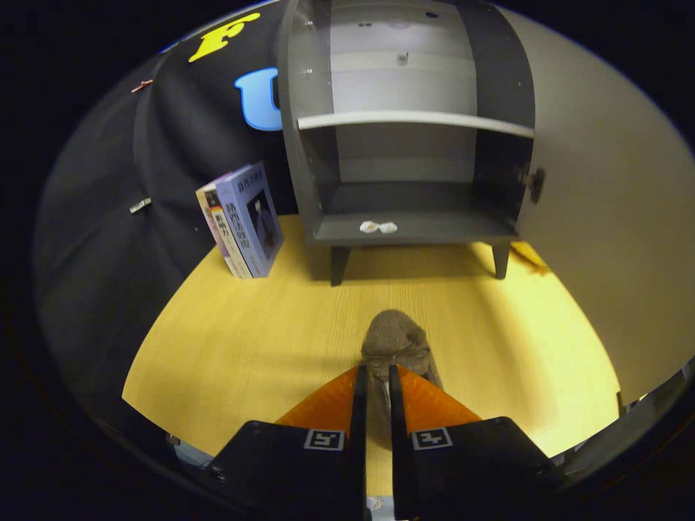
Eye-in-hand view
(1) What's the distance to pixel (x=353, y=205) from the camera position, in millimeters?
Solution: 442
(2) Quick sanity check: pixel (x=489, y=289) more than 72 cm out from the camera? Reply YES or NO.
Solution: NO
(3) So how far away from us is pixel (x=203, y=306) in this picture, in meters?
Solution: 0.436
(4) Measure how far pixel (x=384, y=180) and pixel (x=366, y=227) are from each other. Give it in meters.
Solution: 0.275
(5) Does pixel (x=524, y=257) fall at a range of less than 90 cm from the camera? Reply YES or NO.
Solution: YES
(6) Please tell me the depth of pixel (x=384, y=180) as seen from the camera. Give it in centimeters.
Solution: 56.4
